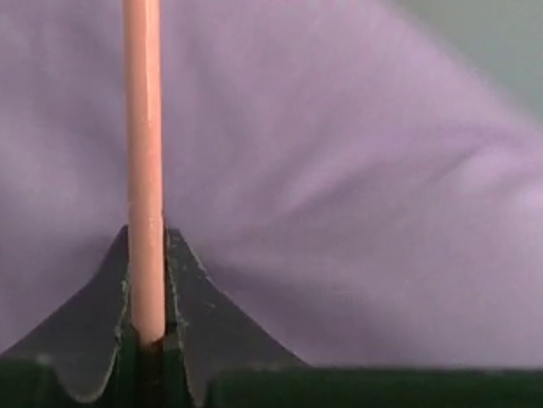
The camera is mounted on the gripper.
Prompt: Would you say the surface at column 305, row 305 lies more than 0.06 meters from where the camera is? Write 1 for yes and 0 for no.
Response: 1

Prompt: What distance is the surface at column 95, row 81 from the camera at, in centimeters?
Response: 16 centimeters

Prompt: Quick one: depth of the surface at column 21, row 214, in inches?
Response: 6 inches

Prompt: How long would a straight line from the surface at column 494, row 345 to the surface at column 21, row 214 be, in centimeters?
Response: 11 centimeters

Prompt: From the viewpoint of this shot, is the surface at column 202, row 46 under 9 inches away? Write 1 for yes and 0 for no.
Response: 1

